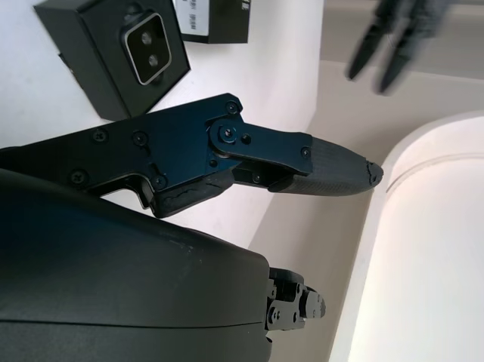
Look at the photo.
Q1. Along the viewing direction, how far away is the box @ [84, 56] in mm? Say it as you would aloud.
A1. One hundred ninety-four millimetres

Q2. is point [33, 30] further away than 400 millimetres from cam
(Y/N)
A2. N

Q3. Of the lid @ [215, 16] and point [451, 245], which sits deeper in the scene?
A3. Point [451, 245]

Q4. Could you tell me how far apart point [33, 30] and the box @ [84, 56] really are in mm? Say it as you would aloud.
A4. Thirty-one millimetres

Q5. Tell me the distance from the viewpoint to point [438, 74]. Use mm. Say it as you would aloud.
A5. One thousand five hundred eight millimetres

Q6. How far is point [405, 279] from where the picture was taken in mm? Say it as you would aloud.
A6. Nine hundred fifty-six millimetres

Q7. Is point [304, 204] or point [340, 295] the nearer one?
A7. Point [340, 295]

